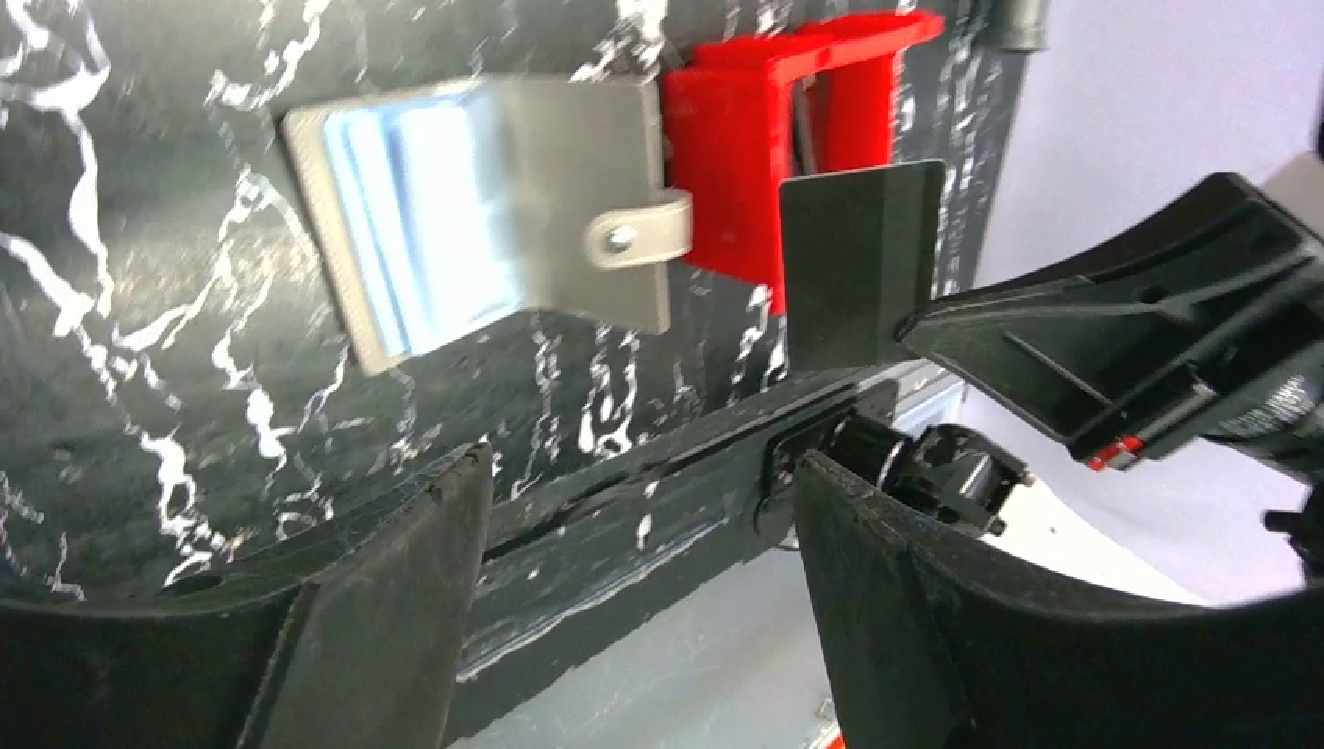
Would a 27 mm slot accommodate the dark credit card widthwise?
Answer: No.
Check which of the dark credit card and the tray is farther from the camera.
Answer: The tray.
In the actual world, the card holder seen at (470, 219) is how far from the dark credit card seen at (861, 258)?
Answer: 153 mm.
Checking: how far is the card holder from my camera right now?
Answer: 274 mm.
